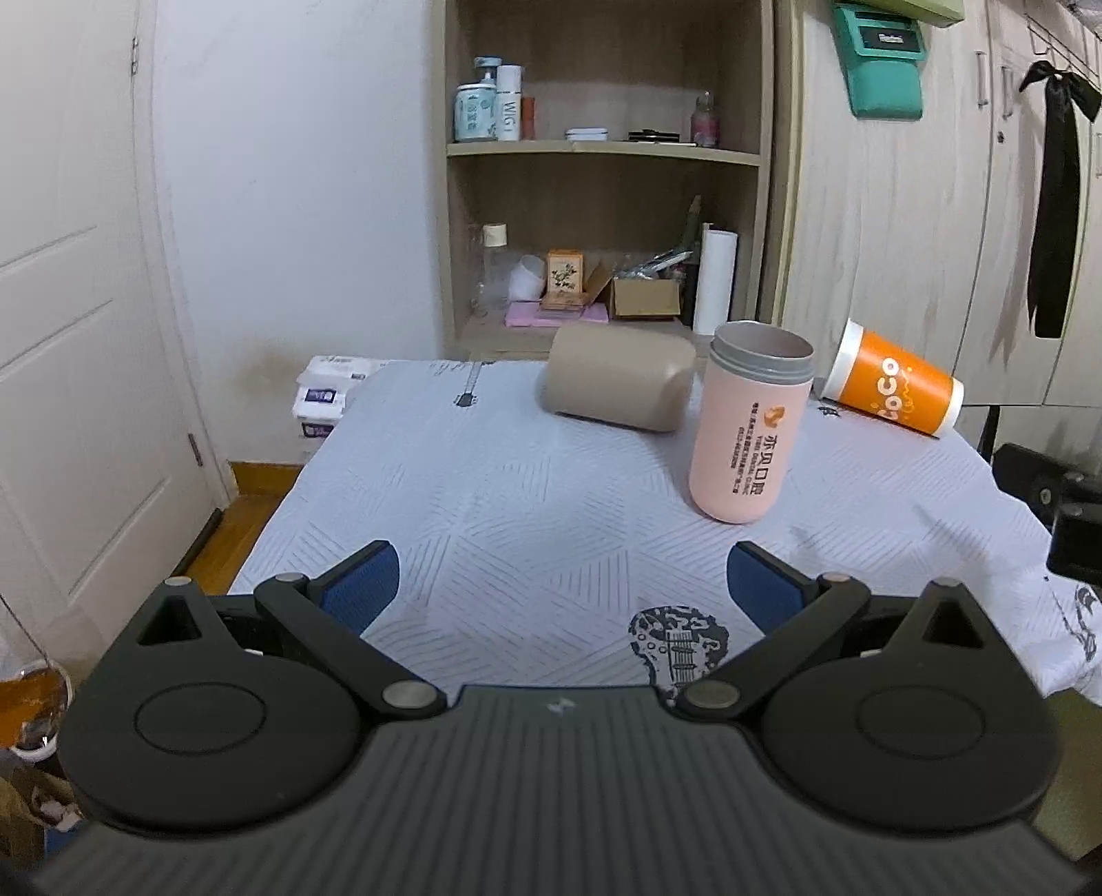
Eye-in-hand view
[request] If this photo were cut into a left photo and a right photo, which one, left or right, would the pink tumbler mostly fit into?
[reply] Right.
[request] Splitting the image down the middle and listing items per half, on which half's list, left or right, does the pink tumbler appear?
[reply] Right.
